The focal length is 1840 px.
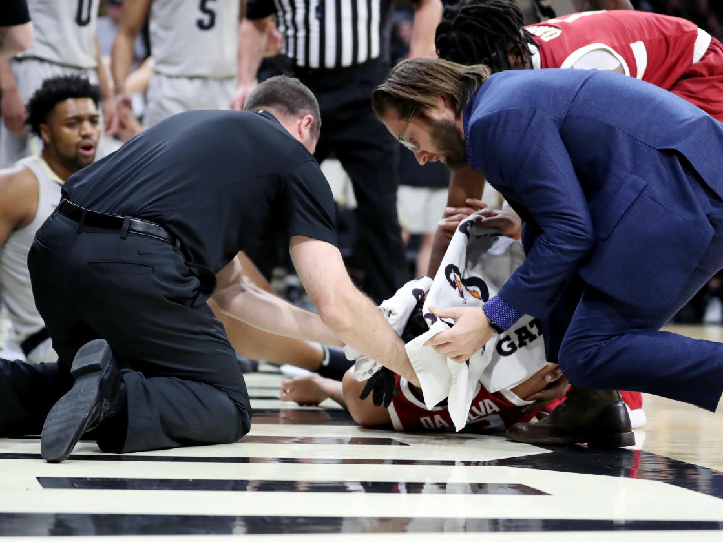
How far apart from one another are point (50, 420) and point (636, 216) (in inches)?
51.7

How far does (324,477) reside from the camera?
3414 mm

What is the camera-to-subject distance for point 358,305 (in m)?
4.10

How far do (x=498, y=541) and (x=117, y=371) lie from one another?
1.44 m

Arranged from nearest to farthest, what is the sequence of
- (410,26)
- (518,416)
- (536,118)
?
(536,118) < (518,416) < (410,26)

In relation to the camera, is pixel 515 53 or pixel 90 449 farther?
pixel 515 53

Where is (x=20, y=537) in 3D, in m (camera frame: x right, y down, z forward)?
(-0.44, 0.34, 2.38)

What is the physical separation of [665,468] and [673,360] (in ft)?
0.79

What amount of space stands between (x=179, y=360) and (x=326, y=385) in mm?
1824

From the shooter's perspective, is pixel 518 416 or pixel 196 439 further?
pixel 518 416

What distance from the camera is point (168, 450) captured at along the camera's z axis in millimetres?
4008

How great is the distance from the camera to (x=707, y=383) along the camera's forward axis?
12.6 ft

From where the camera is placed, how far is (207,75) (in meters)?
10.0

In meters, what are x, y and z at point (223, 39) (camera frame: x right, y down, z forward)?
(-0.75, -1.26, 9.97)

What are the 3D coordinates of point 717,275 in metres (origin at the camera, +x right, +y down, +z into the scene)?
(3.67, 0.05, 18.94)

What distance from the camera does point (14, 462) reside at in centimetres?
356

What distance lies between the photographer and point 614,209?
13.0 ft

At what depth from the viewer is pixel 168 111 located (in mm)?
9984

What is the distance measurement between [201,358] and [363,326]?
0.38 meters

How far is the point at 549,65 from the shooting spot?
16.5 ft

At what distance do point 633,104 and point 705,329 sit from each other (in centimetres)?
1114

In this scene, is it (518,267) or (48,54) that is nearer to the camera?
(518,267)

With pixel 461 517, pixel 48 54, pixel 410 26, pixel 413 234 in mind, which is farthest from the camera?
pixel 410 26
